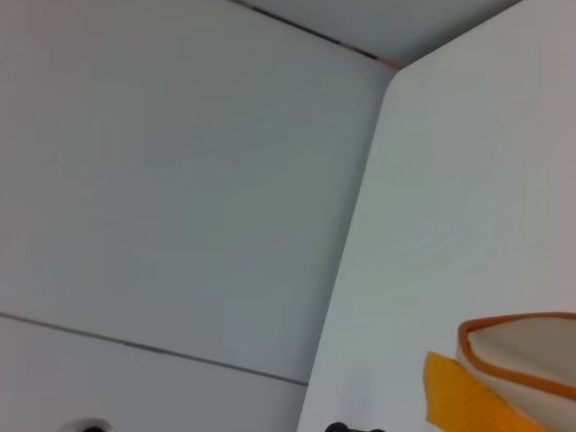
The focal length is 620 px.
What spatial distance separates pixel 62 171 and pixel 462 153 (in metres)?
0.424

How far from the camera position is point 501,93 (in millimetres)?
553

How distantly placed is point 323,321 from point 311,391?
0.091 m

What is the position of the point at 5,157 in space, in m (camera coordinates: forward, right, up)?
(0.667, -0.299, 0.062)

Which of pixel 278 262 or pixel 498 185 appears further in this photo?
pixel 278 262

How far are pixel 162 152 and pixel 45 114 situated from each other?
0.129 metres

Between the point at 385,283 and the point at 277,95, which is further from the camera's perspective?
the point at 277,95

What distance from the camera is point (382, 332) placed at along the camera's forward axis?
0.619m

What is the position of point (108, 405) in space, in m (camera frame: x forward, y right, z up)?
(0.690, -0.197, -0.209)

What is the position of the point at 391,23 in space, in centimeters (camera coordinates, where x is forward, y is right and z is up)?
(70.5, 11.7, 21.9)

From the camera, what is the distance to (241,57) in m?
0.763

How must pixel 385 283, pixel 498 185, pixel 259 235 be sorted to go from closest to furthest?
pixel 498 185
pixel 385 283
pixel 259 235

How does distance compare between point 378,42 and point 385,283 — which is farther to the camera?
point 378,42

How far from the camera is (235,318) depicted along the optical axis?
74.3cm

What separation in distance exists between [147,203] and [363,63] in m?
0.338

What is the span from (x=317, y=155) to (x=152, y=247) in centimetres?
23.7

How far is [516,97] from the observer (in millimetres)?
530

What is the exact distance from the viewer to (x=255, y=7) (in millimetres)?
757

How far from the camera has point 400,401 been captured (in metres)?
0.549

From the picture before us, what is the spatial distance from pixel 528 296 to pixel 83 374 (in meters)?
0.476

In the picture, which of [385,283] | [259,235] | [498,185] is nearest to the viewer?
[498,185]

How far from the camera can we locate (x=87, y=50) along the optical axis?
2.304ft

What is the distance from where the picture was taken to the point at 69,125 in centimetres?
69.1
